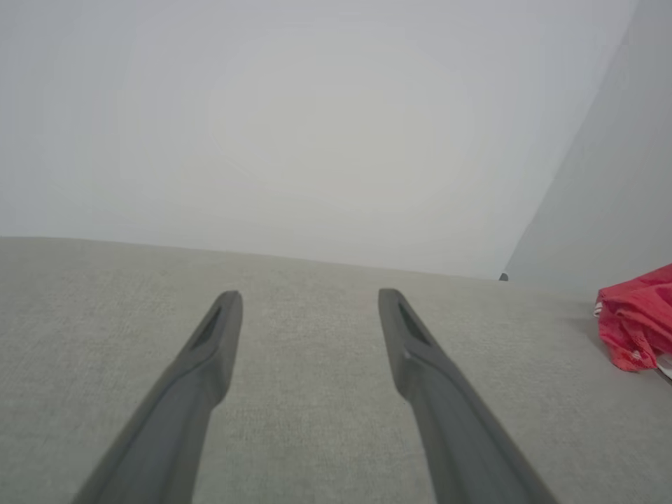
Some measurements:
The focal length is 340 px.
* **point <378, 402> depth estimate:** 247 millimetres.
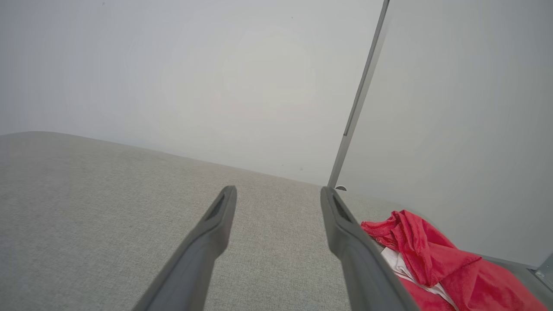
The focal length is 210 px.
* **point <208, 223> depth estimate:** 80 millimetres.
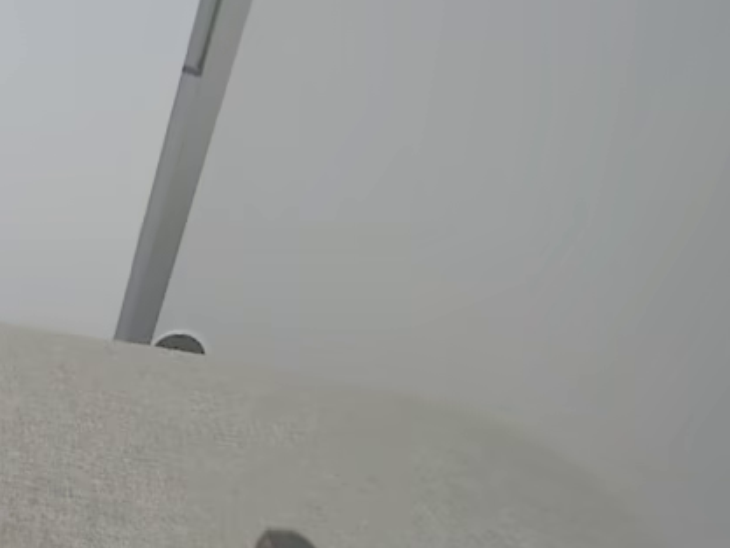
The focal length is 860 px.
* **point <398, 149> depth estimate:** 574 millimetres.
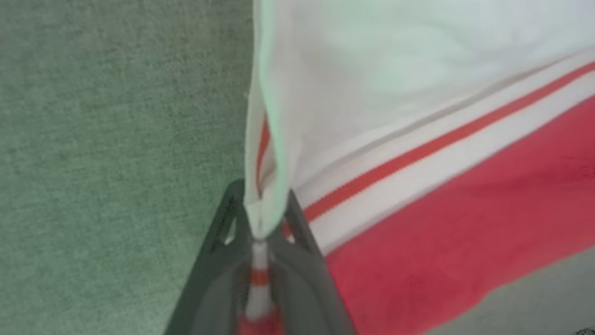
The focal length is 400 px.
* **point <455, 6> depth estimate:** 104 millimetres.
